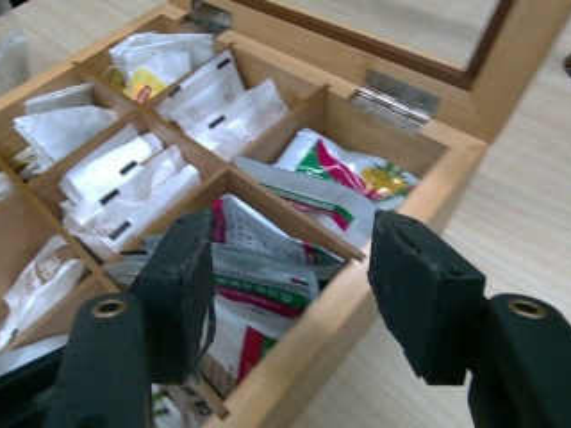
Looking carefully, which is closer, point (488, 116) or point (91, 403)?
point (91, 403)

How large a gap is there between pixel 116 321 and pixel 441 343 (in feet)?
0.186

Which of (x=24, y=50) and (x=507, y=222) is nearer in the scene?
(x=507, y=222)

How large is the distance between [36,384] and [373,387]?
162 mm

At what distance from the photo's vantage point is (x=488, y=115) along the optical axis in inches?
6.65

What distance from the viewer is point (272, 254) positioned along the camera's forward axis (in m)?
0.149

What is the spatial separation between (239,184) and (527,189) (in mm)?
187

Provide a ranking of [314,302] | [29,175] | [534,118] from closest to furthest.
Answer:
[314,302]
[29,175]
[534,118]

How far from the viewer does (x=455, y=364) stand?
0.240 feet

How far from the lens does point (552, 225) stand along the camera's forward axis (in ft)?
0.765

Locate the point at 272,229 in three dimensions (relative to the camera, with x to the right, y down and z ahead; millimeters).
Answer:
(-5, 6, 150)

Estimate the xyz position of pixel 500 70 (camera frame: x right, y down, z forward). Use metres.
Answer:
(0.085, -0.057, 0.159)

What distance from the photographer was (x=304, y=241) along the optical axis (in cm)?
15.5

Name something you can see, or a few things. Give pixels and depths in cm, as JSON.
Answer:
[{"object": "box", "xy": [345, 329], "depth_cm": 14.2}]

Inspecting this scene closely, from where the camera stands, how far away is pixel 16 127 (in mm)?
186

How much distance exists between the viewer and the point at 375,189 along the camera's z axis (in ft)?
0.589

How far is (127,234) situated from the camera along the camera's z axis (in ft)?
0.500

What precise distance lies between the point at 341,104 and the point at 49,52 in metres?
0.339
